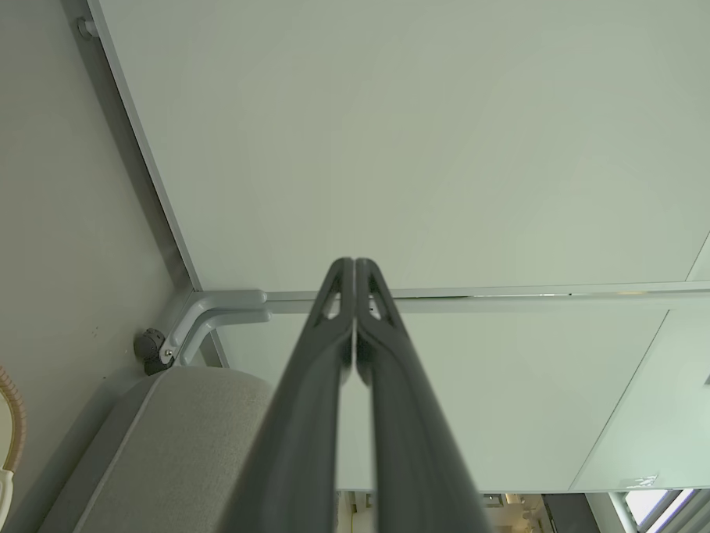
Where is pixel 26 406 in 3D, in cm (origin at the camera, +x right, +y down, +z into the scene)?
(-48.6, 20.8, 54.7)

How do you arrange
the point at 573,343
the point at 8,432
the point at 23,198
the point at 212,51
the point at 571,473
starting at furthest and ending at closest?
the point at 571,473 → the point at 573,343 → the point at 212,51 → the point at 23,198 → the point at 8,432

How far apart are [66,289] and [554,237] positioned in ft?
3.033

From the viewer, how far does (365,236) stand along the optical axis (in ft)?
2.714

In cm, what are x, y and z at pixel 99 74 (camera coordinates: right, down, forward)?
(-48.0, -36.1, 68.2)

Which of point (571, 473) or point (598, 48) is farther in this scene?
point (571, 473)

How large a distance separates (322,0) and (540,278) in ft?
2.329

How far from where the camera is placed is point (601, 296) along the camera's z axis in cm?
90.6

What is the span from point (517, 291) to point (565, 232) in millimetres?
176

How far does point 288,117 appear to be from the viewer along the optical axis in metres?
0.677

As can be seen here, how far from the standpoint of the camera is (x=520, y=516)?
14.448 ft

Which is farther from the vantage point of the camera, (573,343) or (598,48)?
(573,343)

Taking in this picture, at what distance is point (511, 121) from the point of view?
2.175ft

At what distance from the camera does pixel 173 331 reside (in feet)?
2.774

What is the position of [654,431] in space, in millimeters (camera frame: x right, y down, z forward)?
(960, 528, 1244)

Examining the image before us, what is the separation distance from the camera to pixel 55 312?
1.965 ft

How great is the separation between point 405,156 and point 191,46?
1.357 feet

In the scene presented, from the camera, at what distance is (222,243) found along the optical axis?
0.854 m

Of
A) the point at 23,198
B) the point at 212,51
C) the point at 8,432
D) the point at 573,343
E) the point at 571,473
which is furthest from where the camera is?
the point at 571,473

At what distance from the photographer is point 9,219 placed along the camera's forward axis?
0.518m

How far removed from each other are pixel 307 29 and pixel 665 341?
1.125m

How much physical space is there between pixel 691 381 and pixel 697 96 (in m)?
0.864

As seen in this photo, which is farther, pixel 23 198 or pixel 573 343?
pixel 573 343
